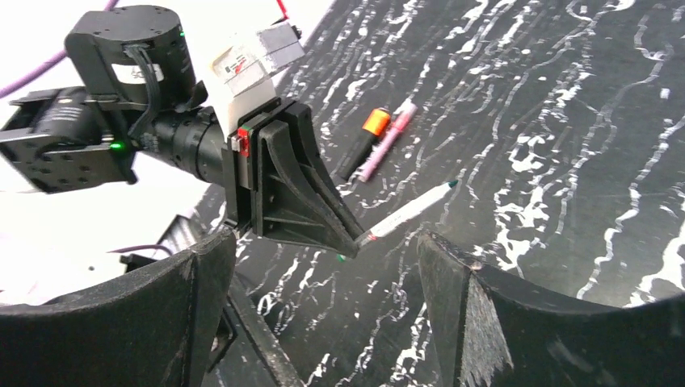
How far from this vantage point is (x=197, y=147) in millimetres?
260

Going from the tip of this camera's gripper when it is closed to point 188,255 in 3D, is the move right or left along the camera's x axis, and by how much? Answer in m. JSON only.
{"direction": "left", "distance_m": 0.040}

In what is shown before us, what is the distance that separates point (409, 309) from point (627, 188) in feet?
0.681

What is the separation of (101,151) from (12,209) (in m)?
0.537

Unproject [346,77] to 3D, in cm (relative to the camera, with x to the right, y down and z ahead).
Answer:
(0.5, -20.3, 59.6)

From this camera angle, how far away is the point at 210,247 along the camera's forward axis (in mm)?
119

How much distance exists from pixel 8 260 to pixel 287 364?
12.95 inches

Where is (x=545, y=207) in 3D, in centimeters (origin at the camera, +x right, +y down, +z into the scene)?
(17.6, 0.9, 30.3)

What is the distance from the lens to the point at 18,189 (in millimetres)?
270

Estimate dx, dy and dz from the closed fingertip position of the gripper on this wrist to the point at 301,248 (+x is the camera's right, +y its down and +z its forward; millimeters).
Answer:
(-49, 53, 329)

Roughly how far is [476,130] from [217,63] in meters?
0.285

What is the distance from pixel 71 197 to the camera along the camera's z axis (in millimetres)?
648

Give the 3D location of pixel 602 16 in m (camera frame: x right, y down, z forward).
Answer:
(0.261, -0.182, 0.349)

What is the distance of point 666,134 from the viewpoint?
0.889 feet

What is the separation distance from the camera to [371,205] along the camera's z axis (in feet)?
1.412

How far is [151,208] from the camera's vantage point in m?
0.738

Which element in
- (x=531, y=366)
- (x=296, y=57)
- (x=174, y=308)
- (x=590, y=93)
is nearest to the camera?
(x=531, y=366)

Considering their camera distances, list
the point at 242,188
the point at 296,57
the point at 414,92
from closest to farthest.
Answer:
the point at 296,57
the point at 242,188
the point at 414,92

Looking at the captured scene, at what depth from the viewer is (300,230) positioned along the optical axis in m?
0.284

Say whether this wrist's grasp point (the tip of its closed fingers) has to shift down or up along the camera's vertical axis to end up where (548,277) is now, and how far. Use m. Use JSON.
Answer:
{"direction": "down", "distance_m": 0.047}

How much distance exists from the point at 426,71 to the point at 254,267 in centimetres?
37.7

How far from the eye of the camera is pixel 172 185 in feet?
2.442

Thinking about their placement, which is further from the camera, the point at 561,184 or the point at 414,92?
the point at 414,92

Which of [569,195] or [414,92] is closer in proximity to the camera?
[569,195]

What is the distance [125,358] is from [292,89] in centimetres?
68.4

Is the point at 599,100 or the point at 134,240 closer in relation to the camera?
the point at 599,100

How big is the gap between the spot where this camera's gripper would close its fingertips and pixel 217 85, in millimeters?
121
